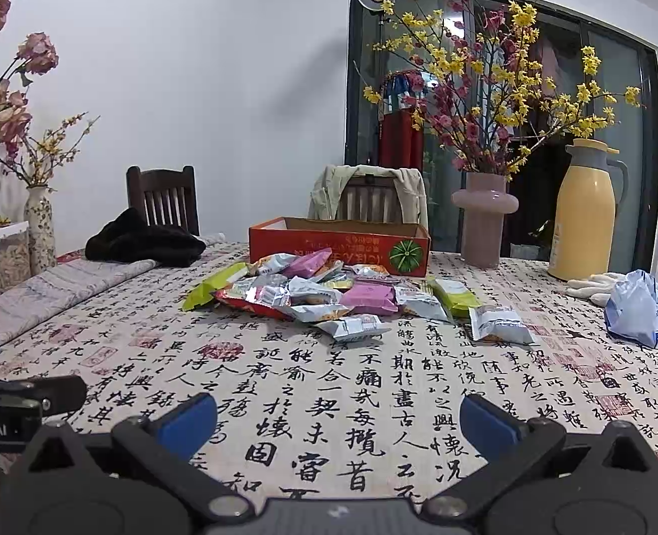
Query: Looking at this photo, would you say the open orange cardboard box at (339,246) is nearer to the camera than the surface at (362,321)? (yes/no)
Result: no
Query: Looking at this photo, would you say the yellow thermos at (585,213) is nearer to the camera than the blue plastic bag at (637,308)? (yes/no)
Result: no
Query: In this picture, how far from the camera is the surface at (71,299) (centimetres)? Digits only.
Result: 44
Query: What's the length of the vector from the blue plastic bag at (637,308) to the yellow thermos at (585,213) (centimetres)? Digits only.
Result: 33
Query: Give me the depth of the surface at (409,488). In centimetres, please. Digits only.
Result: 17
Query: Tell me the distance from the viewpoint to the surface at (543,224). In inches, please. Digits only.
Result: 139
